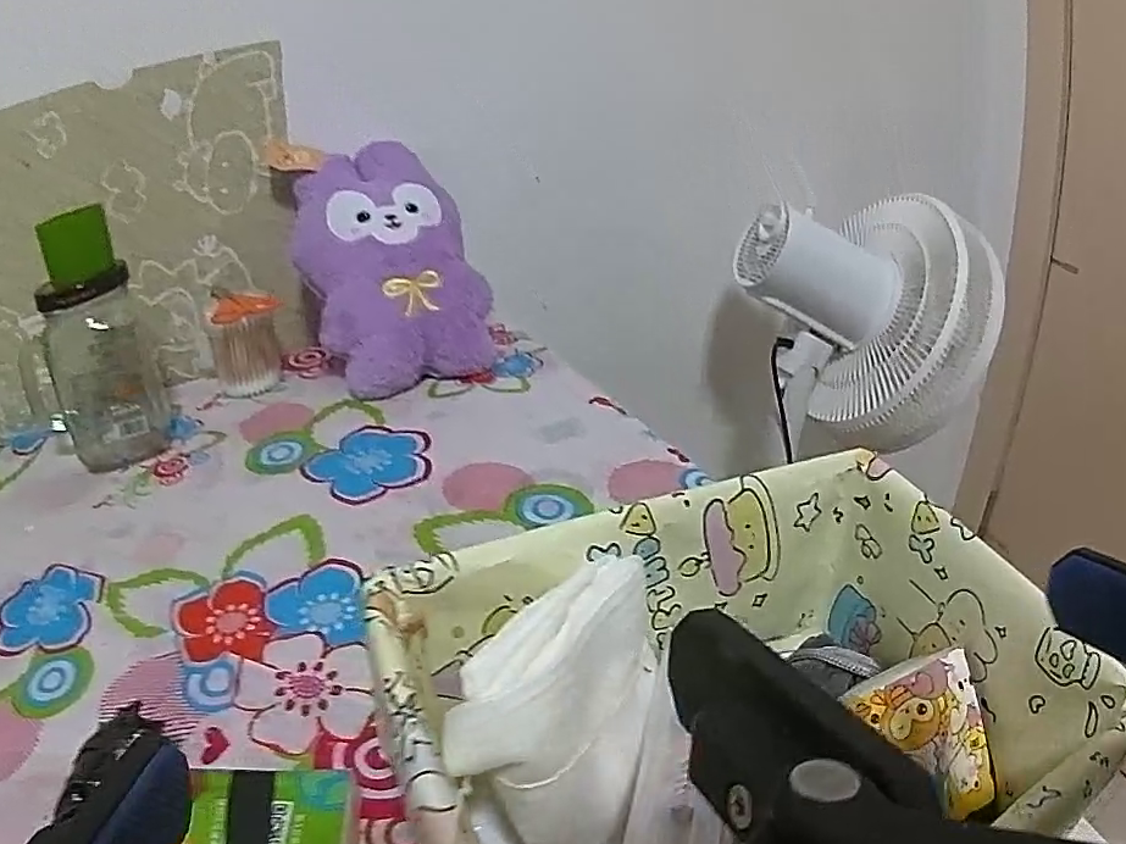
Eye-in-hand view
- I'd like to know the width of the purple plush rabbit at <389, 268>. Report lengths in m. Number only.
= 0.129
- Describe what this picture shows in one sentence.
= A table with a colorful flowered cover holds a purple plush toy, a glass jar with a handle, a container of cotton swabs and a yellow cartoon-patterned fabric bin with white cloth or tissue inside, with a white fan standing by the wall behind.
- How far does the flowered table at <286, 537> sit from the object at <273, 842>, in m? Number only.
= 0.216
